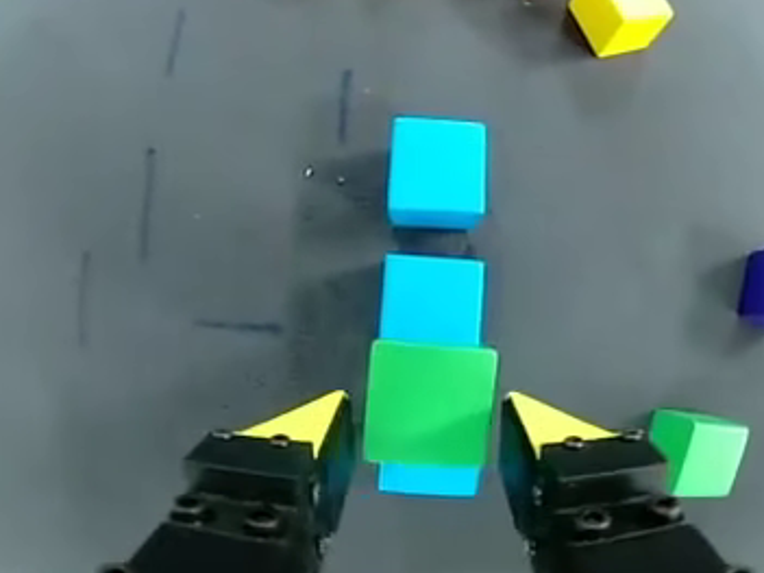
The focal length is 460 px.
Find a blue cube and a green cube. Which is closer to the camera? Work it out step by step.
Blue cube: at (436, 192), depth ~ 14.0 cm
Green cube: at (432, 391), depth ~ 10.2 cm
Compare the depths: 10.2 < 14.0
Answer: green cube
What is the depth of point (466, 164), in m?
0.14
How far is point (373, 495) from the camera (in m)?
0.15
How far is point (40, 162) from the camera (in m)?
0.17
